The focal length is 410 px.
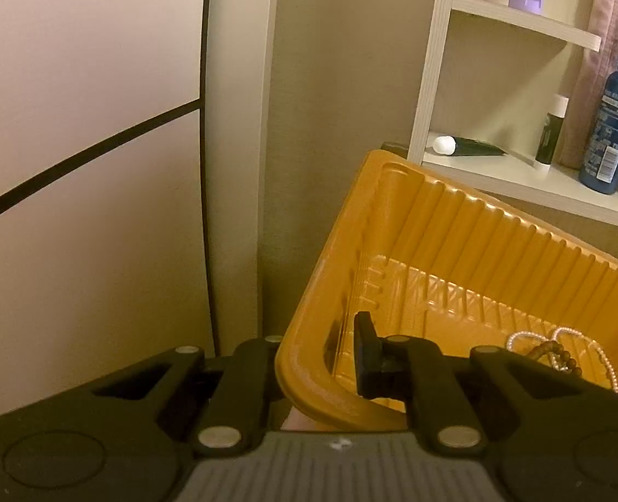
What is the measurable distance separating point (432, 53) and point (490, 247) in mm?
144

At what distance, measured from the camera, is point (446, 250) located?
0.900ft

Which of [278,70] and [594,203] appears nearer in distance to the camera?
[594,203]

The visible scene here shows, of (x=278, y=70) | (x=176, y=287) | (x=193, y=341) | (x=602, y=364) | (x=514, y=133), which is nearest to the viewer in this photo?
(x=602, y=364)

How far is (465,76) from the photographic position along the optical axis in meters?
0.337

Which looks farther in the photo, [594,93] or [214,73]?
[214,73]

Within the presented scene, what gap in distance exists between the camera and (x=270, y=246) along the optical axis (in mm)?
514

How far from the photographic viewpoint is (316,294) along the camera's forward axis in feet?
0.429

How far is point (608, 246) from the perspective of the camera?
14.48 inches

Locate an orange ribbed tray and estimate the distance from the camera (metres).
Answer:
(460, 203), 0.258 metres

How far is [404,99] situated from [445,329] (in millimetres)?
236

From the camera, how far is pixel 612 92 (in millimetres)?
254

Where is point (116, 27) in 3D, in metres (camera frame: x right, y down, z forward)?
(-0.143, -0.157, 0.239)

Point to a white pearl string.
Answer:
[593, 346]

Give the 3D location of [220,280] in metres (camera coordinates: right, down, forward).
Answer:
(-0.112, 0.038, 0.511)

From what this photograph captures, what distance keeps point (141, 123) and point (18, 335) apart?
0.193 metres

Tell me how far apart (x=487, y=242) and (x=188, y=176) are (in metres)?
0.287

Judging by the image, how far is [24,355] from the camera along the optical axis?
23.4cm

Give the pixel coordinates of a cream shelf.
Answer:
(541,189)

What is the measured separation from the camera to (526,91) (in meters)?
0.325
